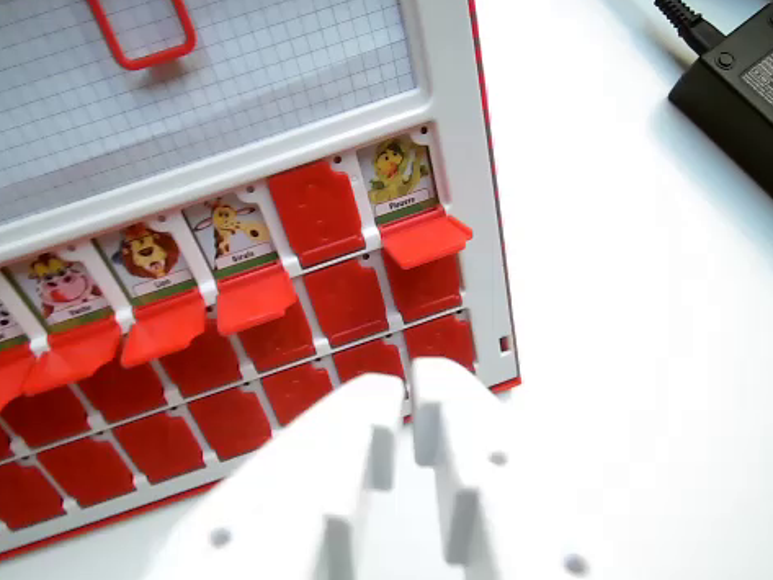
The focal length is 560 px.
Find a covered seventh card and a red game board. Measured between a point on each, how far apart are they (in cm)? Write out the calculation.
Covered seventh card: pixel (312, 209), depth ≈ 19.3 cm
Red game board: pixel (448, 136), depth ≈ 18.8 cm
Offset in the image plane ≈ 5.1 cm
Depth offset = 19.3 − 18.8 = 0.5 cm
Total distance = √(offset in the image plane² + depth offset²) = √(5.1² + 0.5²) = 5.1 cm
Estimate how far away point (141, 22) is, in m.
0.156
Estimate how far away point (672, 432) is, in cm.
25.5
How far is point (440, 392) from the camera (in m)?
0.091
